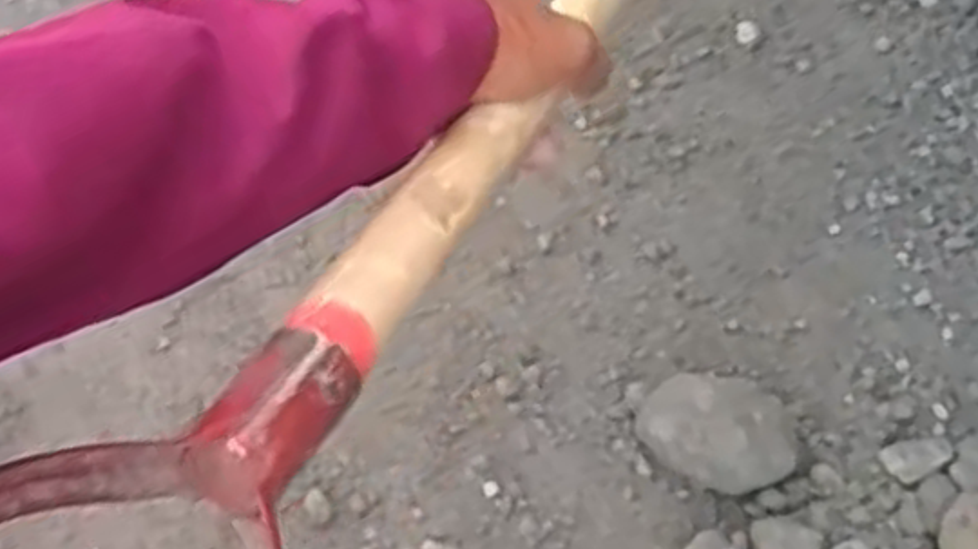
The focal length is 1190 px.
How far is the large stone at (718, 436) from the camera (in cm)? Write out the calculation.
Endpoints: (636, 435), (798, 435)
Physical size: about 17.9 cm
Apparent size = 798 - 636 = 162 px
Distance = focal length * physical size / apparent size = 1190 * 17.9 / 162 = 131.5 cm
